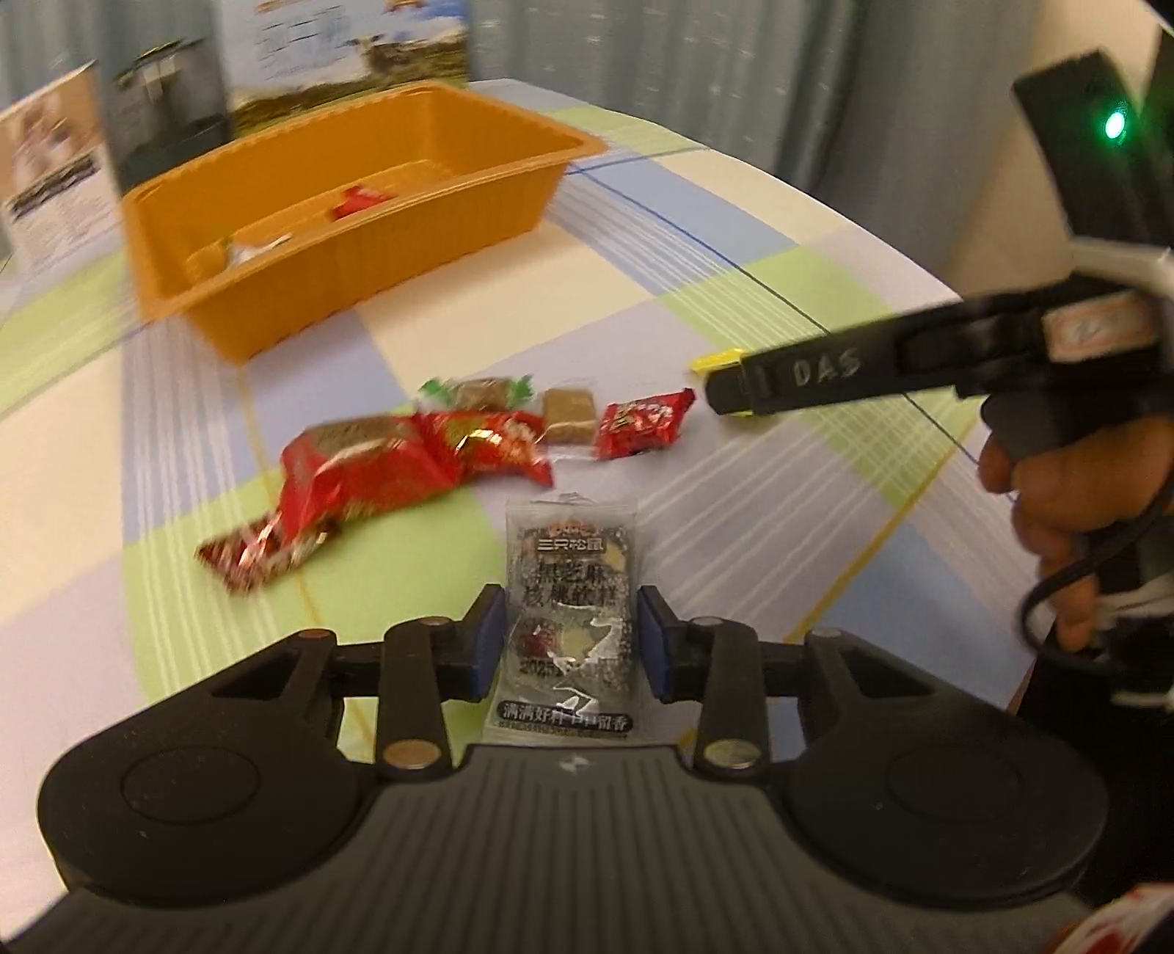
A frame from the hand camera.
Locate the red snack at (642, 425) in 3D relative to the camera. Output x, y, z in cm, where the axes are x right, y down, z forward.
(2.6, -1.5, 20.8)

